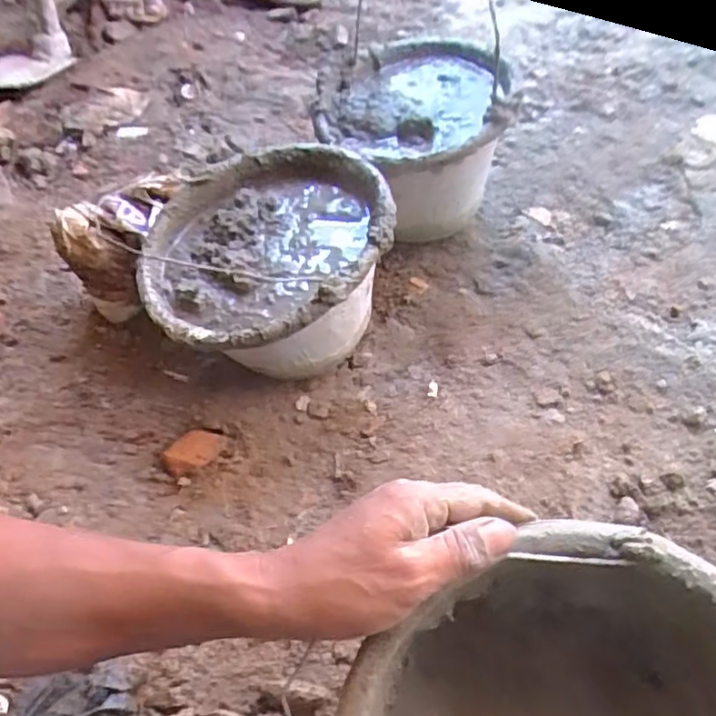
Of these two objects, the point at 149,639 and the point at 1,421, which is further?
the point at 1,421

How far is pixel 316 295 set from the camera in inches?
21.11

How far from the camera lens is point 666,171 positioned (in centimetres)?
85.9

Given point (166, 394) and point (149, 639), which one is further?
point (166, 394)

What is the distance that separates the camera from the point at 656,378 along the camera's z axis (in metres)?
0.65

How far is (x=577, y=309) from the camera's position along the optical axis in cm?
69.7

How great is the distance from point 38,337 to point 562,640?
0.64 metres

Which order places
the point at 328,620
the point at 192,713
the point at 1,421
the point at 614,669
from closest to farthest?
the point at 328,620 → the point at 614,669 → the point at 192,713 → the point at 1,421

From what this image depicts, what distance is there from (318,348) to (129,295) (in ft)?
0.74

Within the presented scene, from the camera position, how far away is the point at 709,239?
78.5cm

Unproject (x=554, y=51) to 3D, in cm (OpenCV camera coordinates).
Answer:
(35.7, -55.7, 115.4)

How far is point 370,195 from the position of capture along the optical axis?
613 millimetres

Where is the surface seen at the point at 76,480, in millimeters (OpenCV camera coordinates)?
(-278, 121, 628)

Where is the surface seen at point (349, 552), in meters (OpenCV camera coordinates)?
(-0.004, 0.090, 0.294)

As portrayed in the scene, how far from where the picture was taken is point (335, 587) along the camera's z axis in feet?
0.94

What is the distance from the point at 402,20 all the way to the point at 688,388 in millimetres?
963

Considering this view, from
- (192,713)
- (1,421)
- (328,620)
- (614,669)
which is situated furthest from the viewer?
(1,421)

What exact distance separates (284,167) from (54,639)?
469 millimetres

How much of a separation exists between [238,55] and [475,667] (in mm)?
1122

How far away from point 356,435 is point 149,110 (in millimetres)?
700

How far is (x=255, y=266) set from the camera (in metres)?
0.58

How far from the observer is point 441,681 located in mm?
435

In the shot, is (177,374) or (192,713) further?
(177,374)
